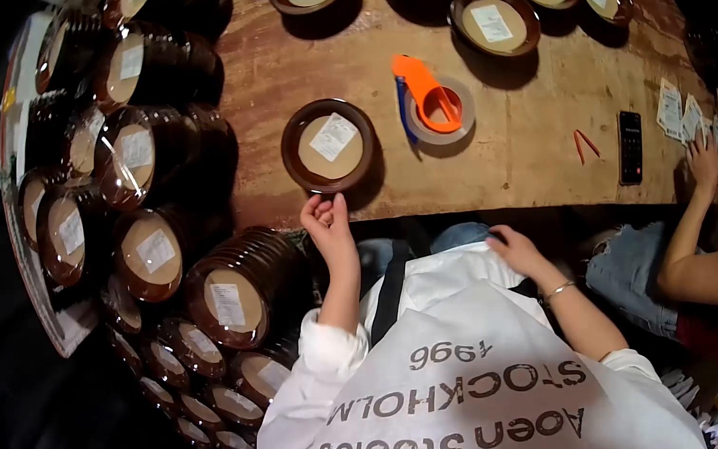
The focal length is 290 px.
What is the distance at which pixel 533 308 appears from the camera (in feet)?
1.059

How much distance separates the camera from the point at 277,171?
53.5cm

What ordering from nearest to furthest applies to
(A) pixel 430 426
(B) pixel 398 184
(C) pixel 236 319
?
1. (A) pixel 430 426
2. (C) pixel 236 319
3. (B) pixel 398 184

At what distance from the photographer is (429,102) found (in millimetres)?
460

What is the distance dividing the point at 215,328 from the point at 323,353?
0.603 ft

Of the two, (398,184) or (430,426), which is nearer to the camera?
(430,426)

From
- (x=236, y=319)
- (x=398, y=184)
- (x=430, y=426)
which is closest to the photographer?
(x=430, y=426)

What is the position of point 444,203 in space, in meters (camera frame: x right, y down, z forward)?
(0.152, -0.038, 0.511)

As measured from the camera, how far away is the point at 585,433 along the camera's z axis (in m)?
0.109

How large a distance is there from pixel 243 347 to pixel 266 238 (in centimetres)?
17.7

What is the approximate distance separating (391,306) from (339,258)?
0.099 meters

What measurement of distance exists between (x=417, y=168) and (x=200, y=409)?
0.715 m

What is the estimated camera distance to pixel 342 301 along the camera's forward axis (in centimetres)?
36.9

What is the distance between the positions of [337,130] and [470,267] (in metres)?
0.297

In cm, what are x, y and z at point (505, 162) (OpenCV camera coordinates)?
(25.7, -11.6, 47.2)

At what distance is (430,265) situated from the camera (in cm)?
45.0

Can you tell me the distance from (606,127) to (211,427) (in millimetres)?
1109

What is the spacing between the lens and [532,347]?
0.188 meters

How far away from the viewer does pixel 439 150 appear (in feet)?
1.587

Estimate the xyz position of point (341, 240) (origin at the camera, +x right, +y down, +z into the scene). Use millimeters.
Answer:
(-22, 21, 379)

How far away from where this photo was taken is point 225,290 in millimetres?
407
